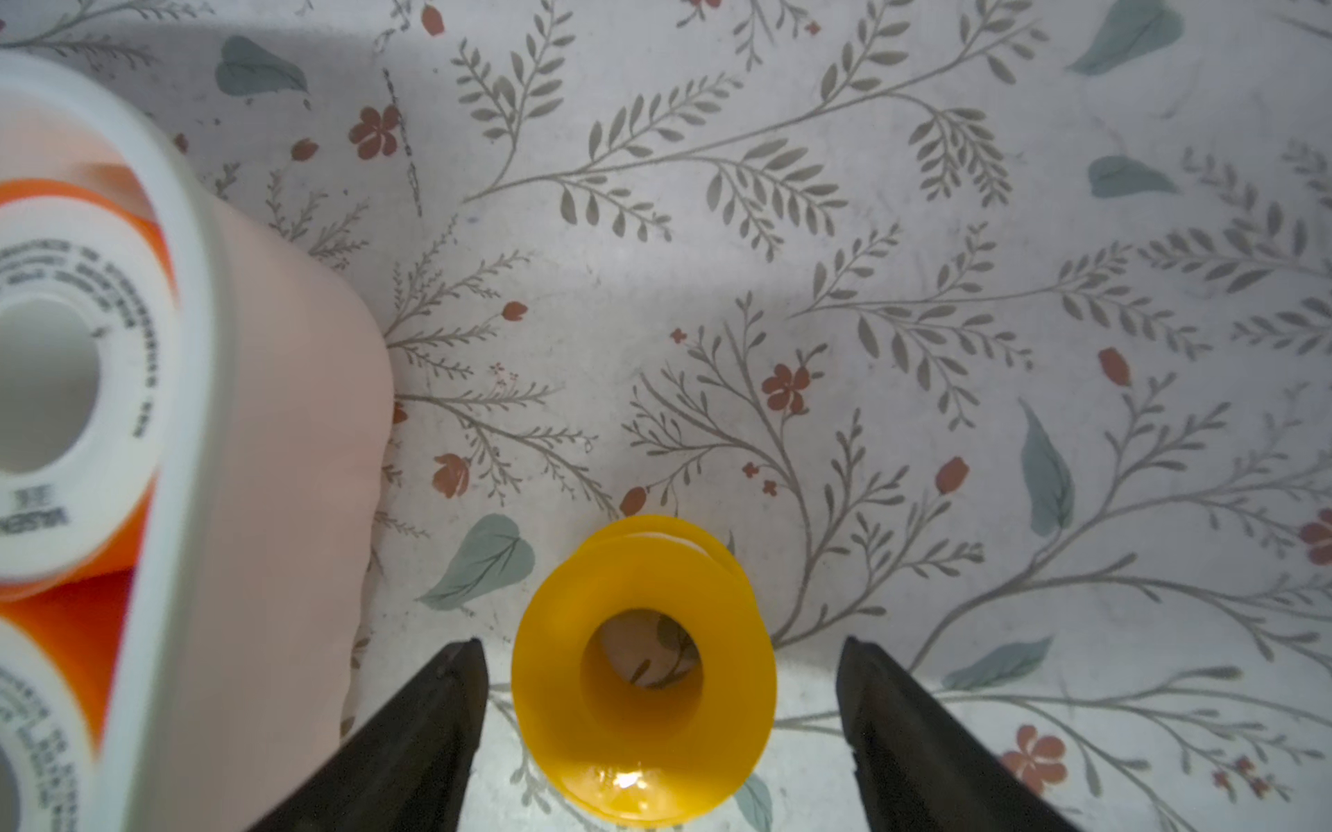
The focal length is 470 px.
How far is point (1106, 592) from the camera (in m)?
0.119
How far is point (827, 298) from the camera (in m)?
0.130
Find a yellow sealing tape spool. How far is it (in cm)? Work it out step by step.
Pixel: (649, 755)
Edges: (518, 720), (765, 630)
Size in pixels = √((765 − 518)² + (720 − 630)²) = 263 px
True size ≈ 5.7 cm
Depth = focal length × true size ÷ size in pixels = 470 × 5.7 ÷ 263 = 10.2 cm
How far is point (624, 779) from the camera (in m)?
0.100
